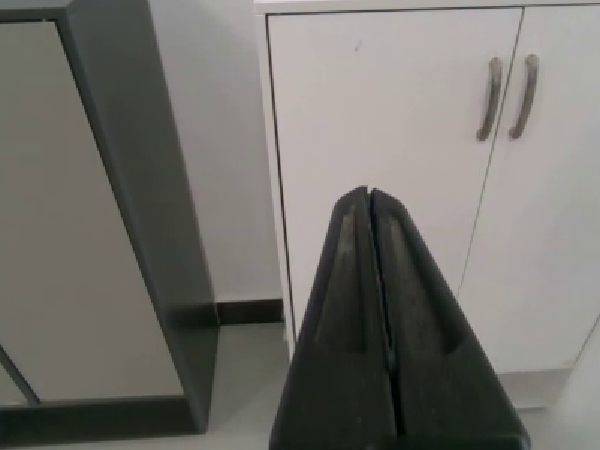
what depth is the surface at (524,135) at
Measure in cm. Leave out the unit. 52.5
What's the distance to the surface at (223,63) from the camera position in cm? Leave out the unit. 74.7
Measure how far the surface at (524,135) and the surface at (223,63) are from each other. Measure in cm. Leave out the unit. 45.0
I want to know how far the surface at (166,299) is from the surface at (534,136). Measure in cm. Leave out the unit. 53.5
Which is nearer to the camera, would you say: the surface at (166,299) or the surface at (124,118)? surface at (124,118)
From this vantage point, how far off is the surface at (534,136) in cm? Leave out the unit. 52.5
